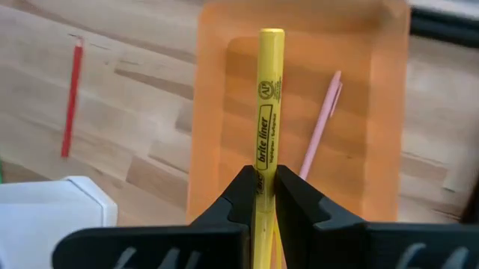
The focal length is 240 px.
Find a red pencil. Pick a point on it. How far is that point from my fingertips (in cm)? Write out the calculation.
Where the fingertips would meet: pixel (267, 175), depth ≈ 10.9 cm
Red pencil: pixel (78, 47), depth ≈ 35.0 cm
Forward = object depth - fingertip depth = 35.0 - 10.9 = 24.1 cm
Right of the fingertips ≈ -25.1 cm
Down from the fingertips ≈ -14.6 cm
Total distance = √(forward² + right² + down²) = √(24.1² + (-25.1)² + (-14.6)²) = 37.7 cm
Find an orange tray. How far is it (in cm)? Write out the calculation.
Pixel: (346, 36)
Edges: (193, 104), (403, 116)
Size in pixels = √((403 - 193)² + (116 - 104)²) = 210 px
True size ≈ 24.1 cm
Distance = focal length · true size / size in pixels = 240 · 24.1 / 210 = 27.5 cm
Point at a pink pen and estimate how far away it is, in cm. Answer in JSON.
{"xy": [334, 88], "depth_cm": 26.9}
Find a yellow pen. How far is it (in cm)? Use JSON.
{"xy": [272, 36], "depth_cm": 8.6}
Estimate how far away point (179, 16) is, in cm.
31.7
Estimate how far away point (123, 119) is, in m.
0.332
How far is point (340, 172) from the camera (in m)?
0.270
